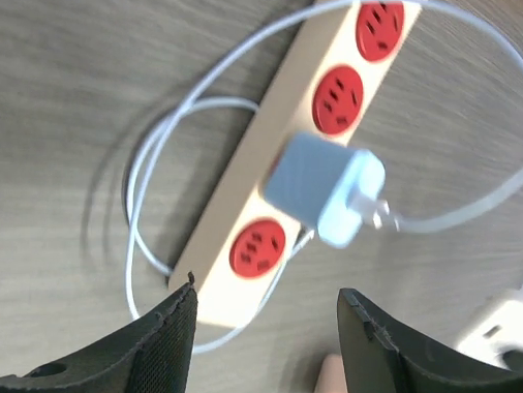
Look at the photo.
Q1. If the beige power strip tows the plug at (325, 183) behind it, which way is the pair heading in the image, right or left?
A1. left

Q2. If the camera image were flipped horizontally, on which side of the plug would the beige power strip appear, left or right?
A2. right

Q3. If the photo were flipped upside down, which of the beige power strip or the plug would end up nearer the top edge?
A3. the beige power strip

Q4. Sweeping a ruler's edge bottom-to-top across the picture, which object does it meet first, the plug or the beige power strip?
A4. the beige power strip

